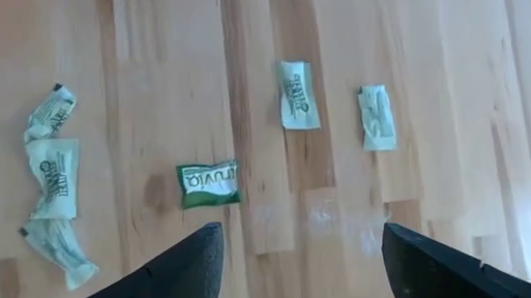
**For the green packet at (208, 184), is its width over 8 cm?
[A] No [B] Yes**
[A]

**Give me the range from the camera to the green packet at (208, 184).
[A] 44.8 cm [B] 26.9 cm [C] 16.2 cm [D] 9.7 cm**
[B]

